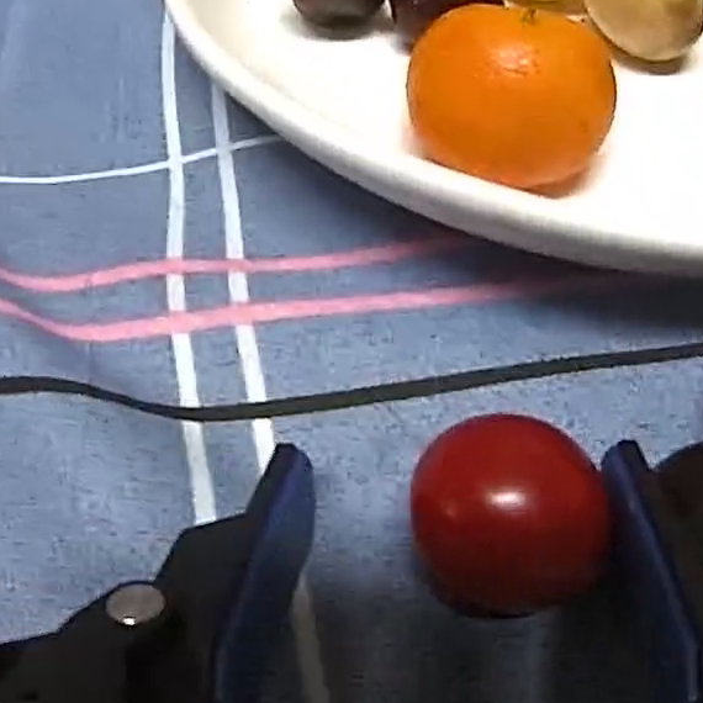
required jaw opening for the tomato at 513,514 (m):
0.029
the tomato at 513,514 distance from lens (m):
0.100
